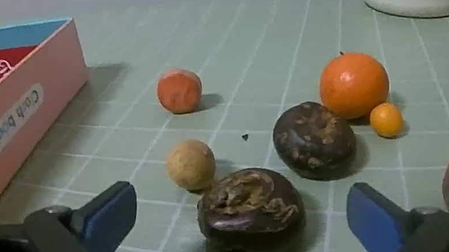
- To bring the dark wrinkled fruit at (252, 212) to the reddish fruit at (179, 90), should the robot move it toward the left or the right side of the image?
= left
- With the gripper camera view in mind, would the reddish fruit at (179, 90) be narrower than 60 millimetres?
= Yes
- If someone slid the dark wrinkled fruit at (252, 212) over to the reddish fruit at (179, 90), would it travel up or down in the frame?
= up
